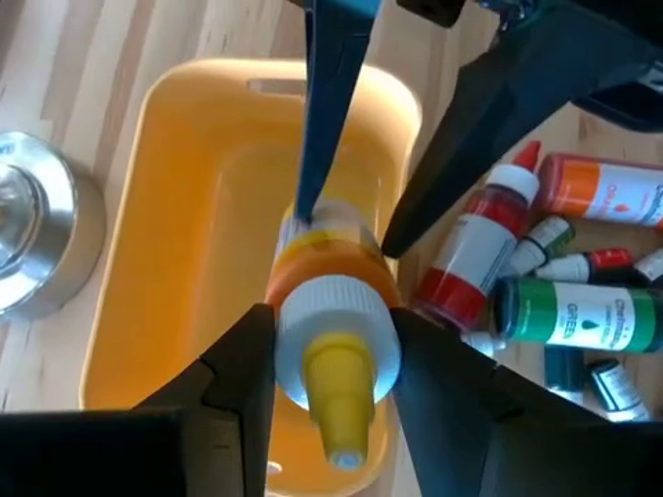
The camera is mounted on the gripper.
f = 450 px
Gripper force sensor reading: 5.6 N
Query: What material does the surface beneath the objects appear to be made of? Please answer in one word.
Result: Wood
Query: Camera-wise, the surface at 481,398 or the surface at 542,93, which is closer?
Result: The surface at 481,398.
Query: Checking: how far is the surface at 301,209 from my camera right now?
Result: 13.7 cm.
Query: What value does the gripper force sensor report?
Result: The gripper force sensor reports 5.6 N.
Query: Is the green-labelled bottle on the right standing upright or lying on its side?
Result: The green-labelled bottle is lying on its side.
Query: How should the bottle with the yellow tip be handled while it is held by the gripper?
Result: Grip gently; avoid squeezing.
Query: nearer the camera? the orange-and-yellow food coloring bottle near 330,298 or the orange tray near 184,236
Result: The orange-and-yellow food coloring bottle.
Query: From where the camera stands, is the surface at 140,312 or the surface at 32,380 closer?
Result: The surface at 140,312.
